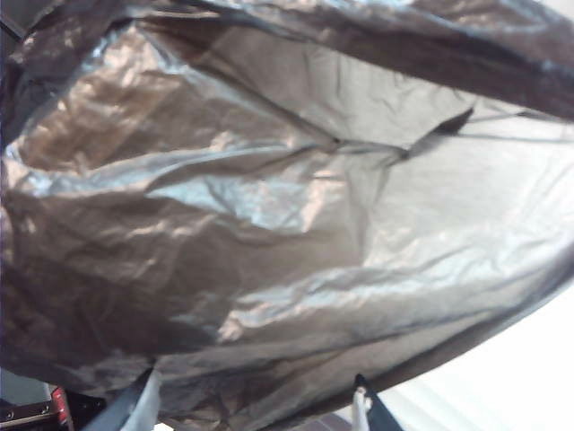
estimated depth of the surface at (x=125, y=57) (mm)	81
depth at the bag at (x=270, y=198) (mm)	83
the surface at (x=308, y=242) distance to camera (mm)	82
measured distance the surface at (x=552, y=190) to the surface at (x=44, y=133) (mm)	99
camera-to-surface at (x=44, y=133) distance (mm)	84
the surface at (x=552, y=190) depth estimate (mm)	74
